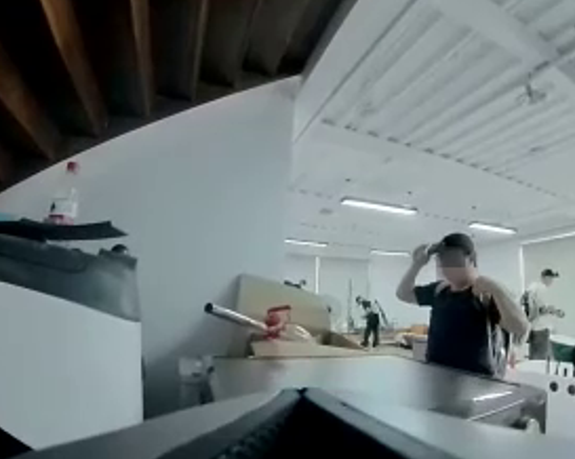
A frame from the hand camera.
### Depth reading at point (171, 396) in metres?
1.58 meters

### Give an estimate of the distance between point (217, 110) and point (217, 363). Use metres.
1.58 meters

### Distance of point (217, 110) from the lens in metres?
1.89 meters

